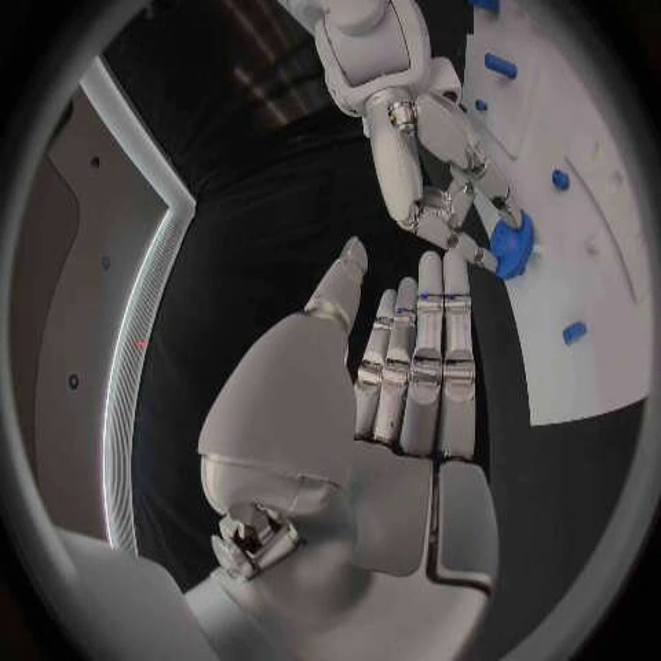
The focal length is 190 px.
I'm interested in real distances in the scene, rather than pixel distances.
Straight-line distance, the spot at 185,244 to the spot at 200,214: 24.1 cm.
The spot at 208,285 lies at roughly 86.5 cm from the camera.
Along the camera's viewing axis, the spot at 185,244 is 105.9 cm out.
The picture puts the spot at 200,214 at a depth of 113.4 cm.
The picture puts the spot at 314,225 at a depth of 81.6 cm.
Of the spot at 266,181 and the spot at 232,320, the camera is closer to the spot at 232,320.
